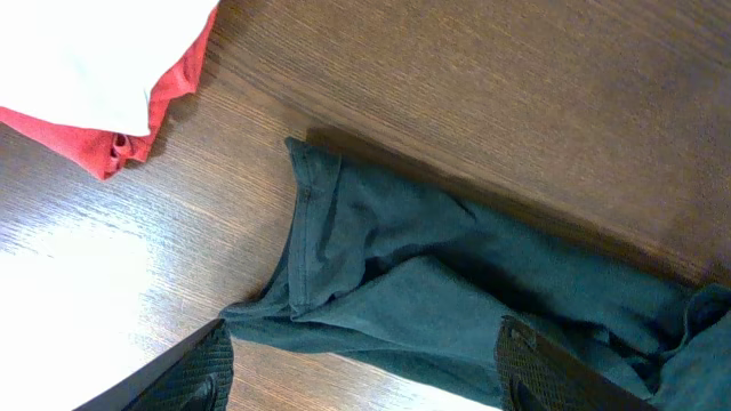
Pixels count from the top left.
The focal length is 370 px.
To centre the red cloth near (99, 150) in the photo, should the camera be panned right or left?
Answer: Left
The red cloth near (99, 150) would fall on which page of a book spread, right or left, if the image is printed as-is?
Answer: Left
